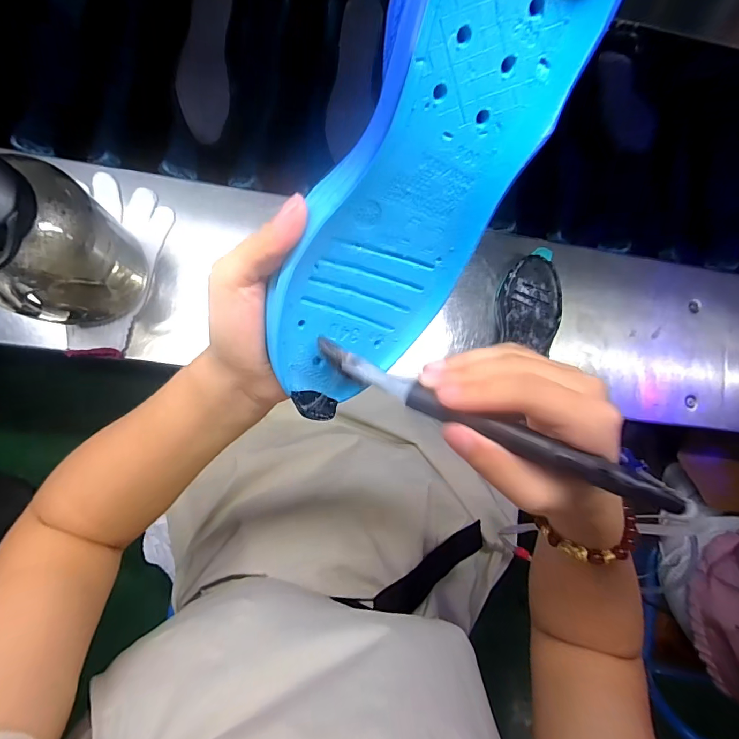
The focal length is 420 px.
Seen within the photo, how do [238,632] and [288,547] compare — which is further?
[288,547]

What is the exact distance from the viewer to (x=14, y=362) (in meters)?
1.206

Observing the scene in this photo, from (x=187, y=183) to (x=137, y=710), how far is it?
52.7cm

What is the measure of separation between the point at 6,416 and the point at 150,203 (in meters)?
1.117

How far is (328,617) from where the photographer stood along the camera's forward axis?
0.262m

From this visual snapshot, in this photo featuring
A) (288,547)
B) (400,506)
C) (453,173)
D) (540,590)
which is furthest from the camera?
(400,506)

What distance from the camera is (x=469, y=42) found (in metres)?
0.161

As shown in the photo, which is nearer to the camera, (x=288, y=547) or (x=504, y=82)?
(x=504, y=82)

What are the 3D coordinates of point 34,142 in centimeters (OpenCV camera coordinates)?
(-44.3, -30.0, 55.1)

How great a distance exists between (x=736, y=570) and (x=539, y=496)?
689 mm

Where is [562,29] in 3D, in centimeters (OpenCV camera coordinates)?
(7.5, -13.2, 16.2)

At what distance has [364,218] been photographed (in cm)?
19.8

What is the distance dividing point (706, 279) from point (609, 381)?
9.06 inches

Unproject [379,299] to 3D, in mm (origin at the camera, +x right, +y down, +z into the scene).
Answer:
(5, -39, 230)

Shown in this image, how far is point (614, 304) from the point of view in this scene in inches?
24.10

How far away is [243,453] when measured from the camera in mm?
474

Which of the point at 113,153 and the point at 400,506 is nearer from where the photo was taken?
the point at 400,506

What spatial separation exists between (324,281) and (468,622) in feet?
1.437

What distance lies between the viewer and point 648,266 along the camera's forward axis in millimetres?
616

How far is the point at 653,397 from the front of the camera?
61.7 centimetres

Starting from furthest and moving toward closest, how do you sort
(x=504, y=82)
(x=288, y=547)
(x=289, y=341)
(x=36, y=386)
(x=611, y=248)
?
(x=36, y=386) → (x=611, y=248) → (x=288, y=547) → (x=289, y=341) → (x=504, y=82)

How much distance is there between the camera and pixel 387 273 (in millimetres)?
223

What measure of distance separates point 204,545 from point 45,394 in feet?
3.954
